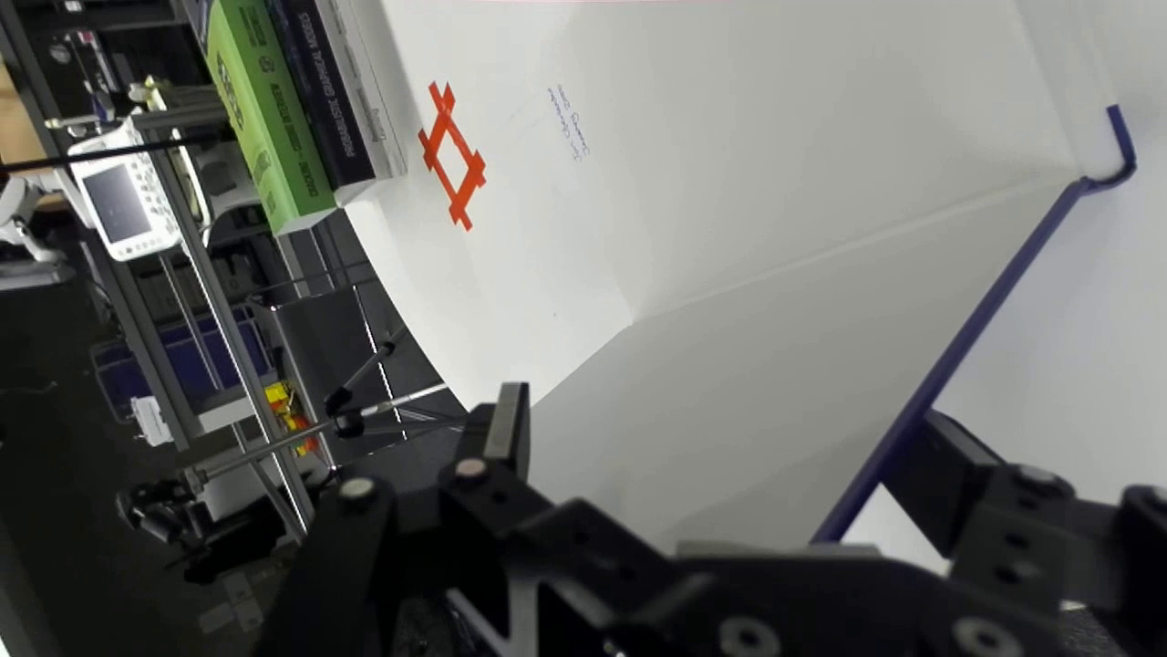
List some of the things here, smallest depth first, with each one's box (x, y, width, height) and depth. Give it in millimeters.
1. green book: [206, 0, 130, 235]; 638 mm
2. black book: [266, 0, 110, 192]; 666 mm

